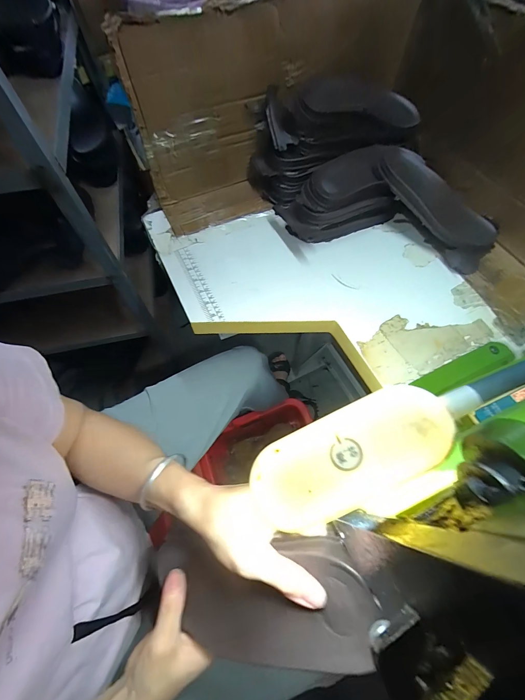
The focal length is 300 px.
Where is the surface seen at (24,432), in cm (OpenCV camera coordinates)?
(-19.5, 6.7, 24.4)

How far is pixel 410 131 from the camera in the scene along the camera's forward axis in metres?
0.556

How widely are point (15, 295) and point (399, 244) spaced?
779 millimetres

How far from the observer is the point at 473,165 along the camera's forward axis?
0.528 meters

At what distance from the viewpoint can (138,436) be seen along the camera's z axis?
0.336 metres

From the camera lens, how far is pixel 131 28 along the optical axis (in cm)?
41.9

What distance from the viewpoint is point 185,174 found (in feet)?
1.721

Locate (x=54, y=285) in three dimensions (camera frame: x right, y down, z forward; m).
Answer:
(-0.444, -0.139, 0.637)

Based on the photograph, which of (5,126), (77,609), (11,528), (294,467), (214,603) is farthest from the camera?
(5,126)

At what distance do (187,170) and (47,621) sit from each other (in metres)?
0.611

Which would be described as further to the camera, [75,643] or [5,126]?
[5,126]

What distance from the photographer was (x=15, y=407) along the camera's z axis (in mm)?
239

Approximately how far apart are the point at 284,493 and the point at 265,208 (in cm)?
54.3

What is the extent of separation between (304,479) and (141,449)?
0.829ft

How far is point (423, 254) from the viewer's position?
20.74 inches

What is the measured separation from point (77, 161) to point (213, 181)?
39.3 centimetres

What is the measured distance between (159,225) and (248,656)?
1.905ft

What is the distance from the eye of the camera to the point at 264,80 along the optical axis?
1.608 feet

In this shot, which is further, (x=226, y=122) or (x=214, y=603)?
(x=226, y=122)

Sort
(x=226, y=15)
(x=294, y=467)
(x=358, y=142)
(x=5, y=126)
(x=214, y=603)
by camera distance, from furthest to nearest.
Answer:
(x=358, y=142) > (x=226, y=15) > (x=5, y=126) > (x=214, y=603) > (x=294, y=467)

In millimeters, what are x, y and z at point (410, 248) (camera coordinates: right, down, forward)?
(268, -185, 533)

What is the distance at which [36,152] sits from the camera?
410mm
